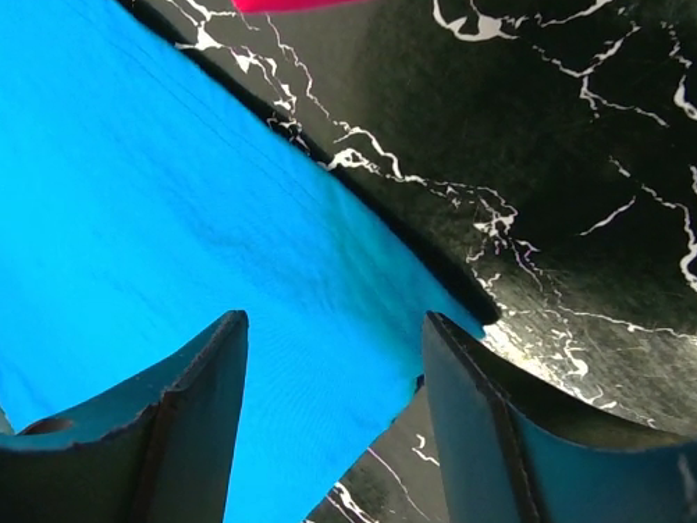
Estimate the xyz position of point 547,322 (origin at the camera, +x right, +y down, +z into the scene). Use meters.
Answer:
(0.055, 0.017, 0.153)

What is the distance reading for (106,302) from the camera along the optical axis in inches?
13.41

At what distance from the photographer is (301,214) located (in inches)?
7.61

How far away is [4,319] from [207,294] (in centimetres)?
37.1

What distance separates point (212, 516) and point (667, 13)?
13.5cm

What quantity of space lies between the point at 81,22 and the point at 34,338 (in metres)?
0.347

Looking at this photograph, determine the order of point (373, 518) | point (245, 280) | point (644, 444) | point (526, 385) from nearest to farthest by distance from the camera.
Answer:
1. point (644, 444)
2. point (526, 385)
3. point (245, 280)
4. point (373, 518)

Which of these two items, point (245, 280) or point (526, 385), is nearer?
point (526, 385)

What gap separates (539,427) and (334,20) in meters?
0.126

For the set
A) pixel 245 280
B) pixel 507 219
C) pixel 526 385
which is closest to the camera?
pixel 526 385

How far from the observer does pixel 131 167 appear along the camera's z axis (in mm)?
254

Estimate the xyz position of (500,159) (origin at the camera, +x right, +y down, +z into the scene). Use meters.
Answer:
(0.039, -0.027, 0.141)

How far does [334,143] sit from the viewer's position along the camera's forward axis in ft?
0.570

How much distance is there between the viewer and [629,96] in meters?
0.117

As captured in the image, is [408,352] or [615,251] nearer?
[615,251]

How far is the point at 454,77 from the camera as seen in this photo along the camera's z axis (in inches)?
5.50

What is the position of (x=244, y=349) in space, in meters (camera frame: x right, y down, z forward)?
(-0.027, 0.023, 0.143)

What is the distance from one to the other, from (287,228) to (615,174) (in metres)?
0.113

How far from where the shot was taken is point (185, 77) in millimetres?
200

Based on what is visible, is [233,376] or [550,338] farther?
[550,338]

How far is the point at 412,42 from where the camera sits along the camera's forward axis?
0.467 feet

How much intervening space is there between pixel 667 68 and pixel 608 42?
13mm

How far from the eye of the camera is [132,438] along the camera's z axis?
0.068 metres
